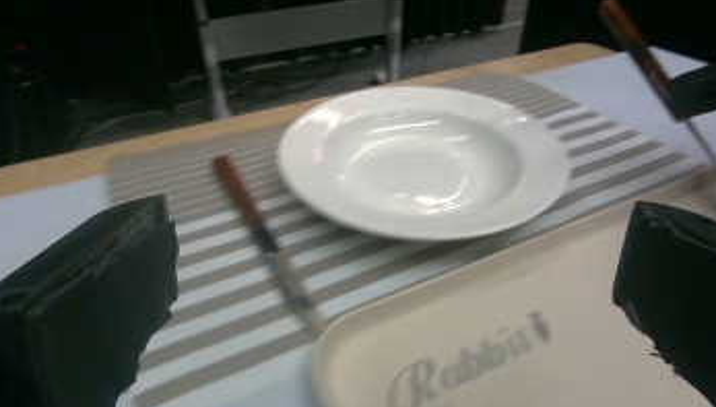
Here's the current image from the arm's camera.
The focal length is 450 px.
Query: Tell me the distance between the camera and the spot at pixel column 479, row 91. Give it in m.
Result: 0.500 m
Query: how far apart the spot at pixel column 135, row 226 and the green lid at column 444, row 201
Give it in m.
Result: No green lid visible
Query: Depth estimate for the plate at column 421, row 160, please. Give it in m.
Result: 0.375 m
Query: What is the Euclidean distance between the spot at pixel column 366, row 5 and the spot at pixel column 83, row 255? Give it in m.
Result: 1.842 m
